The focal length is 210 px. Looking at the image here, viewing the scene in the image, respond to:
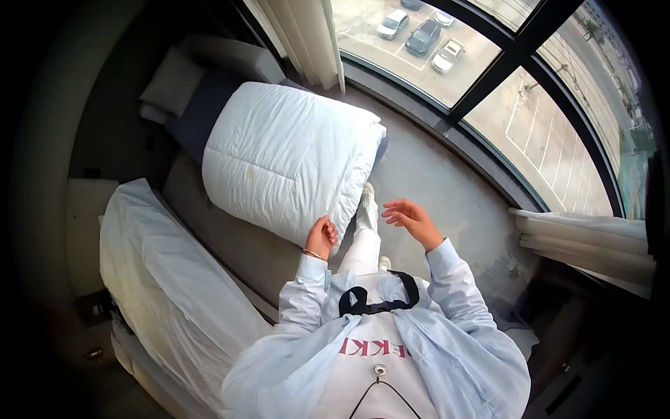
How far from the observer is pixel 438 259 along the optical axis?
0.378 m

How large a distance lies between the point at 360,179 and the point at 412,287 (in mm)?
428

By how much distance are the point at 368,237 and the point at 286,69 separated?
1382 mm

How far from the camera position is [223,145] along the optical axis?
771mm

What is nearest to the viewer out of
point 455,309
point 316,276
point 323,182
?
point 455,309

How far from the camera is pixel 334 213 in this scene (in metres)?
0.761

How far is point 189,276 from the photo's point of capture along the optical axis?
101.2 centimetres

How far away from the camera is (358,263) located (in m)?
0.701

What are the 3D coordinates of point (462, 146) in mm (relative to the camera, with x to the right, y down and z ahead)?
(785, -368, 1123)

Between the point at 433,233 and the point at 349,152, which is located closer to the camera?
the point at 433,233

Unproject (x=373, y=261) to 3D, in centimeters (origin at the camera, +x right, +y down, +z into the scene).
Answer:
(14.2, 21.1, 78.2)

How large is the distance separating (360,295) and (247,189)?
0.582 meters

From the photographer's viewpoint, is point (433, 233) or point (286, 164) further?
point (286, 164)

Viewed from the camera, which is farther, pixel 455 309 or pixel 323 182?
pixel 323 182

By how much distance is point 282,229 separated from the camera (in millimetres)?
811

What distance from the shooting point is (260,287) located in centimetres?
145.8

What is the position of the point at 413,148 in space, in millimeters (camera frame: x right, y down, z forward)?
(493, -363, 1268)

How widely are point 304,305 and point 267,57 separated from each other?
3.533 ft

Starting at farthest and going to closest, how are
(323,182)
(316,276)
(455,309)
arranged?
(323,182) > (316,276) > (455,309)

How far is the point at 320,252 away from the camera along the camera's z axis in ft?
1.558

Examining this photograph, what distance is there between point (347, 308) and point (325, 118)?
64.5cm

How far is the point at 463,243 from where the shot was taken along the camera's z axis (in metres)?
1.229

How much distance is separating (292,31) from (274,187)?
0.774 m
